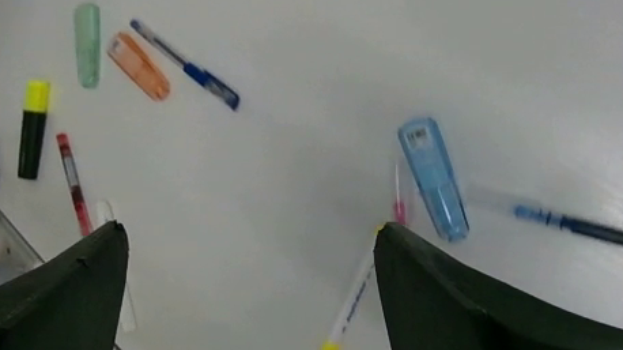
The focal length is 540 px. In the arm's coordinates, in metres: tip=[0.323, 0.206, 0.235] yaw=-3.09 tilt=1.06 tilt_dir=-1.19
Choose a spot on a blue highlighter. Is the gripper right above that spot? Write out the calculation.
Blue highlighter: pixel (431, 179)
Going straight down, the gripper lands at: (436, 222)
Offset right in the picture ≈ -0.001 m
Offset up in the picture ≈ 0.029 m
Picture right, in the arm's axes = (cos(yaw), sin(yaw)) = (cos(-3.09), sin(-3.09)) = (-0.999, -0.052)
Picture up, in the arm's axes = (-sin(yaw), cos(yaw)) = (0.052, -0.999)
Move = offset right · picture right + offset up · picture up = -0.001 · (-0.999, -0.052) + 0.029 · (0.052, -0.999) = (0.003, -0.029) m
Target = tip + move = (0.323, 0.206) + (0.003, -0.029) = (0.326, 0.177) m
Length of the move = √(0.003² + (-0.029)²) = 0.029 m
Lined up (within 0.02 m)? 0.029 ≥ 0.02, so no
